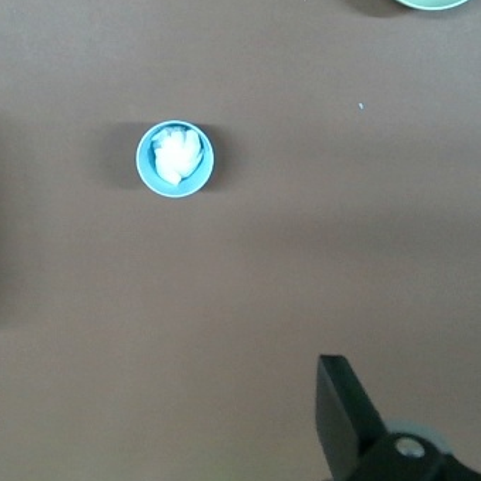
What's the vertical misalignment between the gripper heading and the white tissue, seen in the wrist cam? up by 0.061 m
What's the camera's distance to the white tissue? 0.583 m
